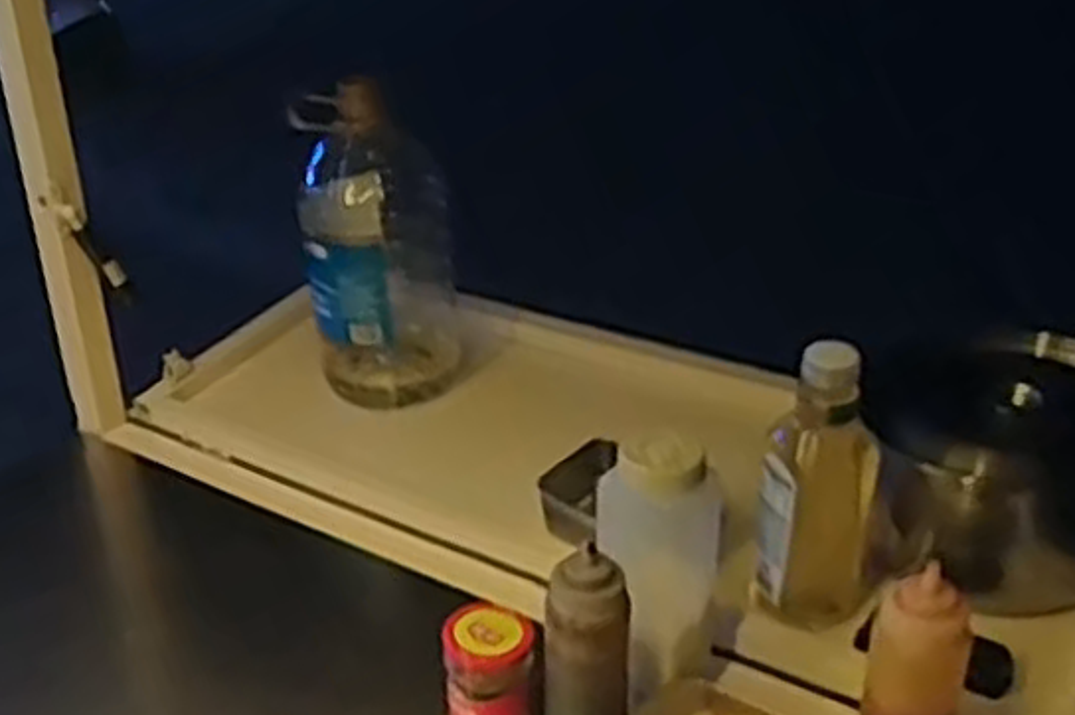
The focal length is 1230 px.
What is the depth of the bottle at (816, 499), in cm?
96.7
